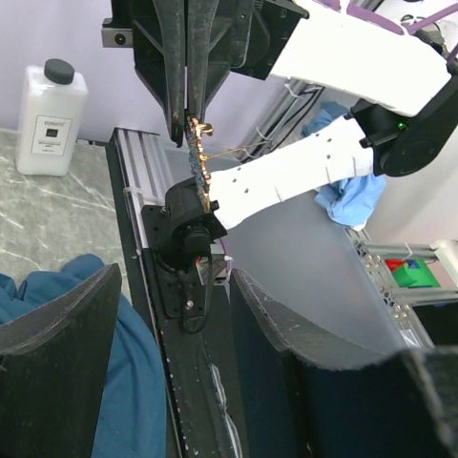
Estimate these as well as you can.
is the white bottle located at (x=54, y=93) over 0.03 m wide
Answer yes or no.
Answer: yes
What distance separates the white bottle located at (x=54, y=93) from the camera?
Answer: I'd estimate 0.464 m.
